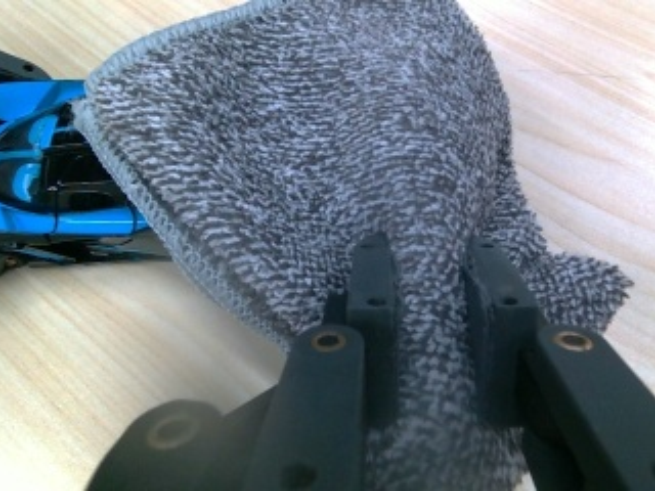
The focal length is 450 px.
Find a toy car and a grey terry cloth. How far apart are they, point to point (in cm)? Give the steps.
Toy car: at (39, 203), depth: about 14.1 cm
Grey terry cloth: at (295, 127), depth: about 10.9 cm
Gap in the image plane: about 9.0 cm
Depth gap = 14.1 - 10.9 = 3.2 cm
Straight-line distance = sqrt(gap in the image plane^2 + depth gap^2) = sqrt(9.0^2 + 3.2^2) = 9.6 cm
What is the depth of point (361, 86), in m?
0.12
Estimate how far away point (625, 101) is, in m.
0.18
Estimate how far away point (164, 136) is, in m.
0.09
